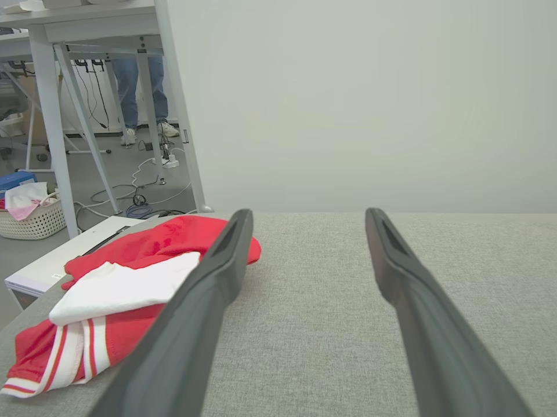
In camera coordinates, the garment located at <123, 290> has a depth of 10 inches.
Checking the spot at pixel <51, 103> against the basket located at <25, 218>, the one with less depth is the spot at pixel <51, 103>.
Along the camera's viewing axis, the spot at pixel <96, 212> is 54 inches out.
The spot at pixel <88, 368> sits 9 inches from the camera.
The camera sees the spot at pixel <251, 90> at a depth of 25 inches.
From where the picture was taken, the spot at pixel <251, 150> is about 28 inches away.
